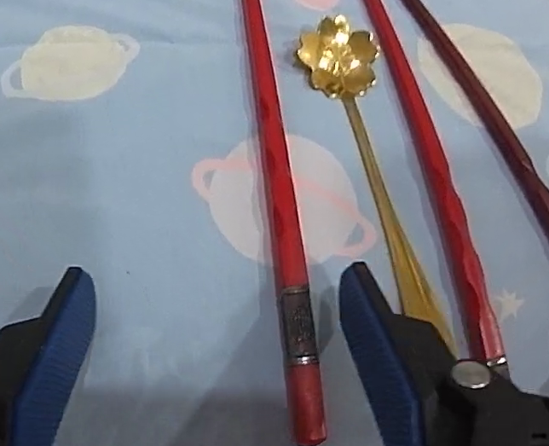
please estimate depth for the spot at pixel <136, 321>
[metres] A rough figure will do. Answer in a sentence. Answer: The depth of the spot at pixel <136, 321> is 0.13 m.
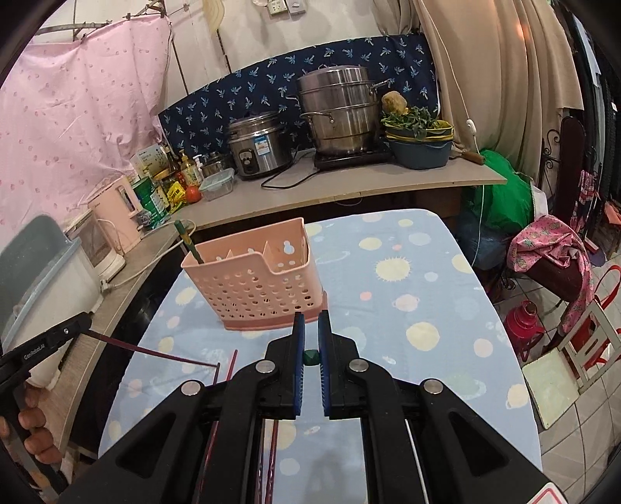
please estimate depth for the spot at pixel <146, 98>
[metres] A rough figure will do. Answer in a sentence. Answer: The depth of the spot at pixel <146, 98> is 0.79 m.
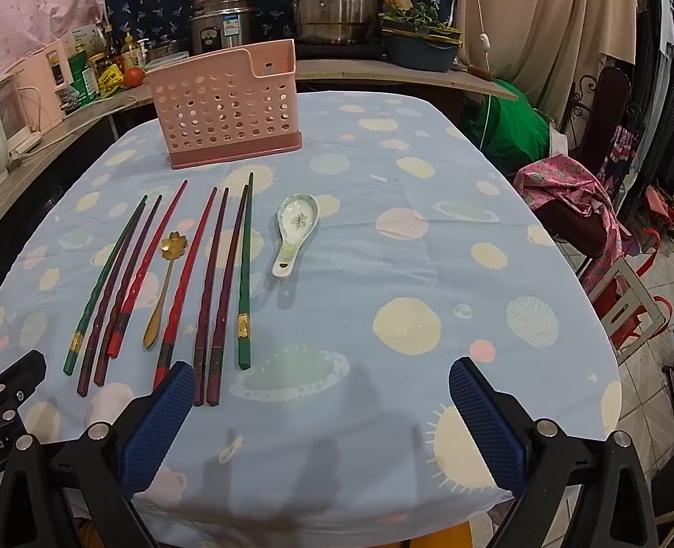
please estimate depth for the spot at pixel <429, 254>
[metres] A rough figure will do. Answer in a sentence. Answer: The depth of the spot at pixel <429, 254> is 0.25 m.
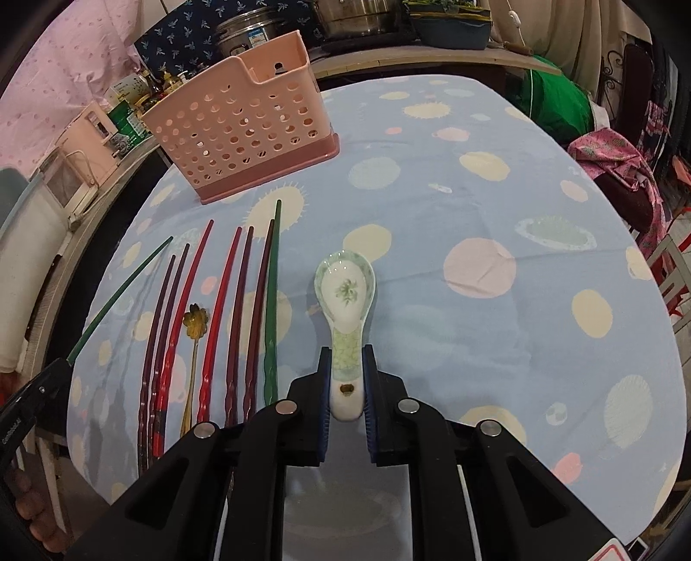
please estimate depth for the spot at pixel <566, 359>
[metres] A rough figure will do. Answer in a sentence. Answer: The depth of the spot at pixel <566, 359> is 0.11 m.
